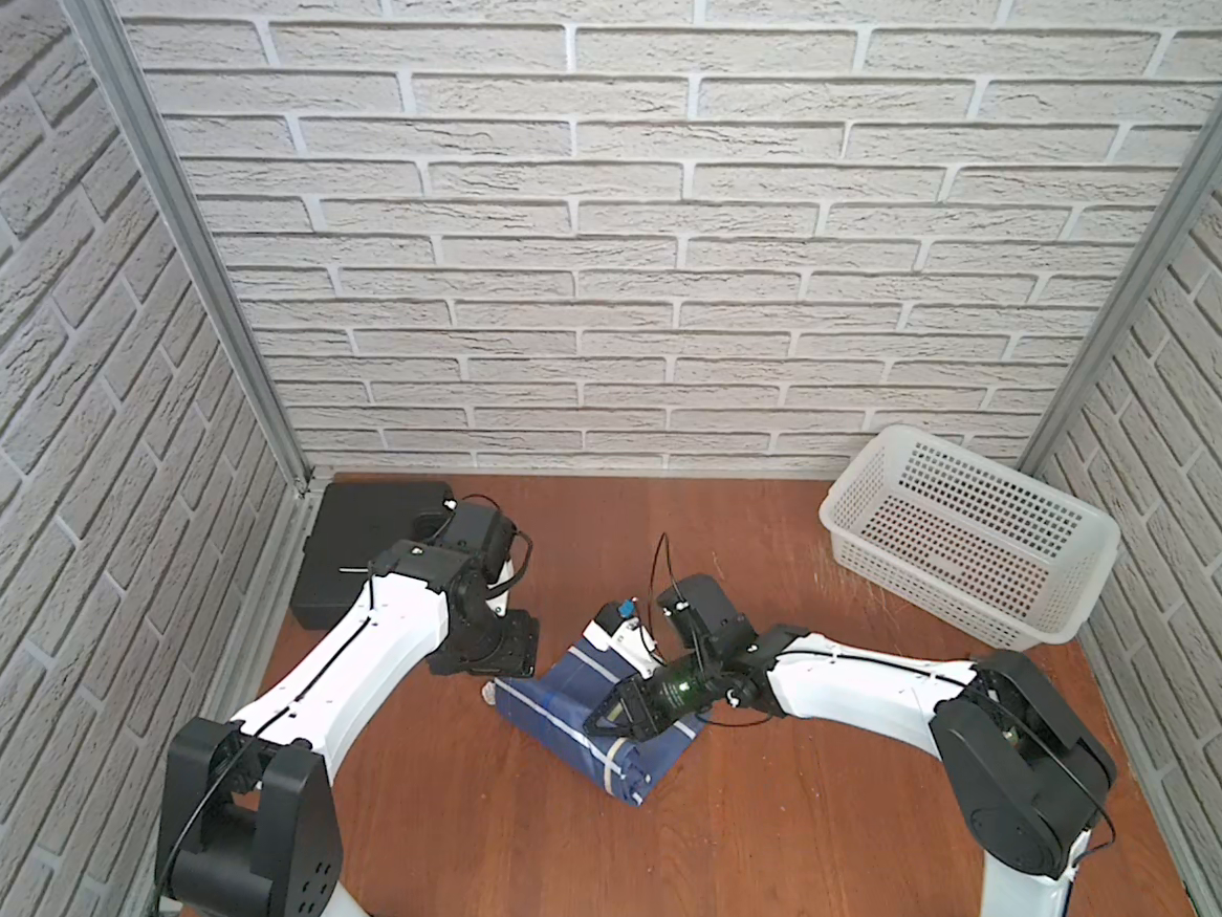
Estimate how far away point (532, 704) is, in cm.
87.8
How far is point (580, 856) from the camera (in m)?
0.857
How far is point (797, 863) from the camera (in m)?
0.855
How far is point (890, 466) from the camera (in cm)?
117.8
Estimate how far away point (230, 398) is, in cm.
106.7
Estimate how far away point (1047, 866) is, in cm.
49.3
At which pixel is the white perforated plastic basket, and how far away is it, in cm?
(1004, 559), 112.0 cm
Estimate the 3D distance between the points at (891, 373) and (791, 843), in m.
0.679
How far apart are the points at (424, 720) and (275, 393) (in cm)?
55.4
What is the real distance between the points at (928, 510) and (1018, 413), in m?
0.201
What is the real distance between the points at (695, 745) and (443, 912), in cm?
34.2
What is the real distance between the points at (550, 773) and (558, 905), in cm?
14.9
